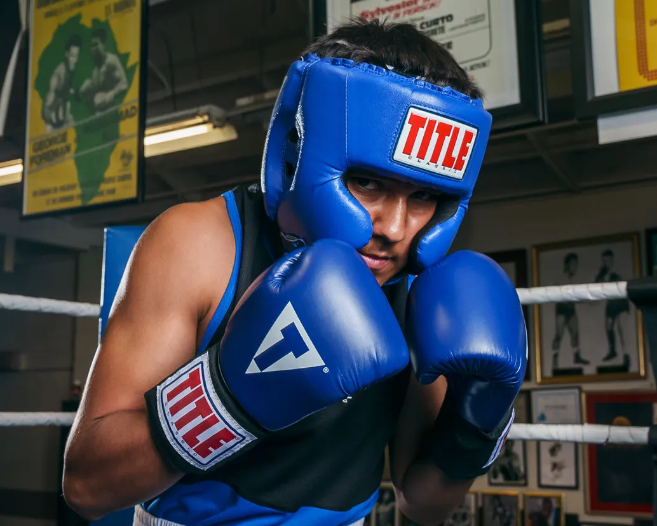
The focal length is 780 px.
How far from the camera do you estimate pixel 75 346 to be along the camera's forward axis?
7049 millimetres

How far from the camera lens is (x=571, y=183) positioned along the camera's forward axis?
15.7ft

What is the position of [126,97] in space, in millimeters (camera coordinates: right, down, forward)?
(-664, -543, 2584)

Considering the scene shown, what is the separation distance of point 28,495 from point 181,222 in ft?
23.1

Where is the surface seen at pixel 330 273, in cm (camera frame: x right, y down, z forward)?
(0, 1, 80)

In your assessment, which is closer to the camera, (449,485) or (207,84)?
(449,485)

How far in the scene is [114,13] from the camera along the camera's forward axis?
267 centimetres

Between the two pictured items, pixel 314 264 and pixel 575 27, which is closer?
pixel 314 264

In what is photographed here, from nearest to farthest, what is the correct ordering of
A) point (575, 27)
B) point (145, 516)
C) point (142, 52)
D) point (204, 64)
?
point (145, 516) < point (575, 27) < point (142, 52) < point (204, 64)

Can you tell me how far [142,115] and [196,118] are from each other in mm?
1525

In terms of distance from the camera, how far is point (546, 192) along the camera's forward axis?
498 centimetres

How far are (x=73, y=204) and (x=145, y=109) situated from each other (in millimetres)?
412

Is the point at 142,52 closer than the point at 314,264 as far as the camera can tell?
No

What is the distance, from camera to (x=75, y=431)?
0.86 m

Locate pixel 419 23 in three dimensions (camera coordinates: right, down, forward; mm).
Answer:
(234, -618, 2025)

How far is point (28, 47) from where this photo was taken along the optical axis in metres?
2.93

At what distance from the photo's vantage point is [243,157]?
553 cm

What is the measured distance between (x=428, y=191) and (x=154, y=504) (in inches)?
20.2

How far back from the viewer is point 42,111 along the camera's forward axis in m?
2.81

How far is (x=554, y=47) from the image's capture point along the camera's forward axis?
3.79 m

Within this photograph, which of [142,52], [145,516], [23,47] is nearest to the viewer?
[145,516]

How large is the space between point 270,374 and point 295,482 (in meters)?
0.24

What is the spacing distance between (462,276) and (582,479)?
423 centimetres
